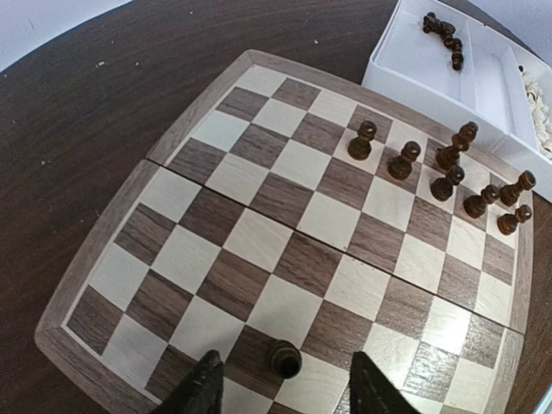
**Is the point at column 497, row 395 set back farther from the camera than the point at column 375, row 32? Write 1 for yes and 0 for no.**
0

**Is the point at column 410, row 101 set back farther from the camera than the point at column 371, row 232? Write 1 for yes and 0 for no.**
1

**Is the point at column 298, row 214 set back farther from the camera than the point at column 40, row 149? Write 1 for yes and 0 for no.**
0

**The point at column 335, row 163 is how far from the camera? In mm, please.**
184 mm.

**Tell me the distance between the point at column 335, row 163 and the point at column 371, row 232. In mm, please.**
51 mm.

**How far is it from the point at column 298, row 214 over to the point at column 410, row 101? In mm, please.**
148 mm.

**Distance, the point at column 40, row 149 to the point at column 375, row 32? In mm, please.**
407 mm.

